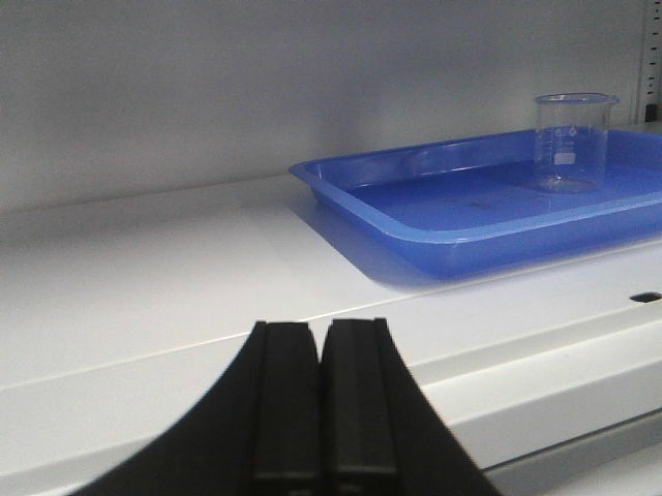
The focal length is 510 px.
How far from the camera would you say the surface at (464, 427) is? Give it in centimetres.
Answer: 17.8 cm.
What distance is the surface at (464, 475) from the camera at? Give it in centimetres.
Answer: 6.6 cm.
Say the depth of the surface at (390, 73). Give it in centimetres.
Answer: 60.8 cm.
